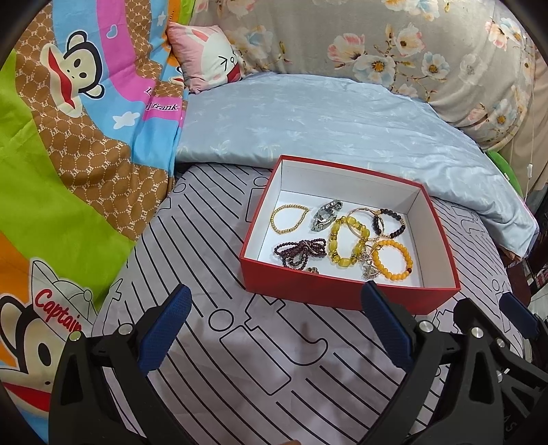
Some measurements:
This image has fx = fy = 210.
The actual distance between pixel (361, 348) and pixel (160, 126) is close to 512 millimeters.
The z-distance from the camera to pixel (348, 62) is 759 millimeters.
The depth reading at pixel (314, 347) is 178 millimeters.
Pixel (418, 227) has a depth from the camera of 263 millimeters.
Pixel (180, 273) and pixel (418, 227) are 333 millimeters apart.
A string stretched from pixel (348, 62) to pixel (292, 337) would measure 1112 millimeters.
